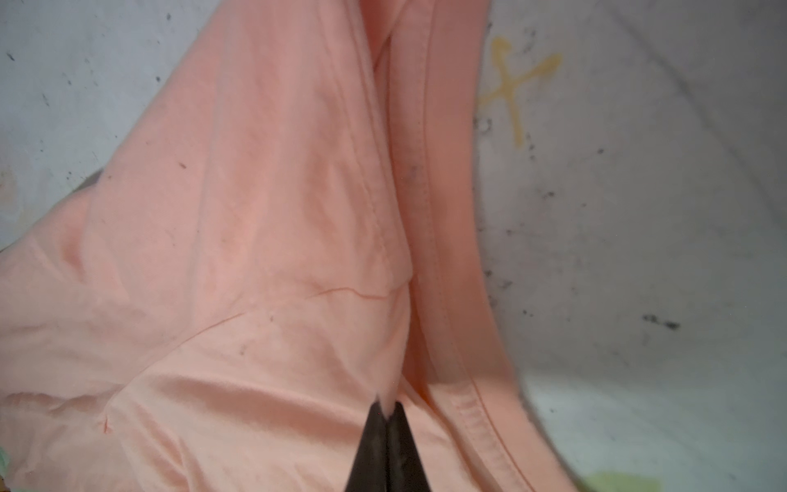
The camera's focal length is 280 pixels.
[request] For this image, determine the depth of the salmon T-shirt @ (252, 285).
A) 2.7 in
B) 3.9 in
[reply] B
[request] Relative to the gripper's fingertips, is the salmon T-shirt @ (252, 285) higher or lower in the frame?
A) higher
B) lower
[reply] A
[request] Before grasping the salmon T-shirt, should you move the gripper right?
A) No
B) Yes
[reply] A
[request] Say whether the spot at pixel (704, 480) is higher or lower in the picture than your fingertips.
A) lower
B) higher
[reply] A
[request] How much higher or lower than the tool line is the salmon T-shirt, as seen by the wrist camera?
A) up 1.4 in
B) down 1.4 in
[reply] A
